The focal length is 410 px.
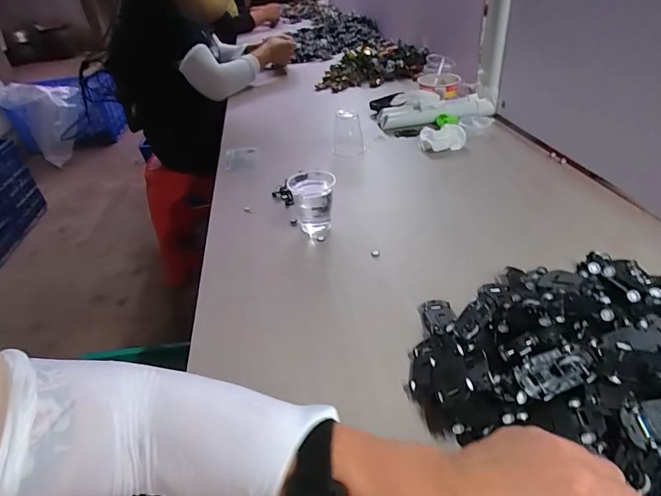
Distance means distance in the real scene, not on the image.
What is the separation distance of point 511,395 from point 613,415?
66 mm

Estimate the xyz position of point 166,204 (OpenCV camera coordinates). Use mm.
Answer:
(-585, -154, 1467)

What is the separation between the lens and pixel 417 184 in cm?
68.9

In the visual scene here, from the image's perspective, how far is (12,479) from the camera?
0.205 metres

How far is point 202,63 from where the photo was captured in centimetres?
103.6

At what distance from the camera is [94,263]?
2.017m

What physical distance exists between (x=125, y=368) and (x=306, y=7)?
6.896 ft

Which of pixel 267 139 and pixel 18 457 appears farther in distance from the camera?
pixel 267 139

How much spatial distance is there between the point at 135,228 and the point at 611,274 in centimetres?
191.8

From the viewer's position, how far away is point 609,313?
34.3cm

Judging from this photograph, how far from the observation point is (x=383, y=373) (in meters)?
0.710

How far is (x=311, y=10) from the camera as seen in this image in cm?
192.3

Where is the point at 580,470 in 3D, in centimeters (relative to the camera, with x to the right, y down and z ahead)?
(13.1, 11.7, 21.6)

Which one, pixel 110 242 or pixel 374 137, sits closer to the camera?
pixel 374 137

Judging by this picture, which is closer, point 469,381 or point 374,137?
point 469,381

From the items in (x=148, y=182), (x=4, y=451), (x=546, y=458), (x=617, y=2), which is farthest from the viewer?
(x=148, y=182)

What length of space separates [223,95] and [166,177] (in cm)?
43.5

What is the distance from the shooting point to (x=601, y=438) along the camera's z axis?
11.04 inches

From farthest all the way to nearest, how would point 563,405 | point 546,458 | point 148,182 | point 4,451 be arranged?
point 148,182 > point 563,405 > point 546,458 > point 4,451

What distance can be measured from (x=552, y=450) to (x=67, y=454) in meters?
0.267

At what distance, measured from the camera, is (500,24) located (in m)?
0.823

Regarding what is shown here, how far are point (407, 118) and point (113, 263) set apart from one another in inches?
63.54

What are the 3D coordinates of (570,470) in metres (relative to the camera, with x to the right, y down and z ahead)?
(0.126, 0.117, 0.216)
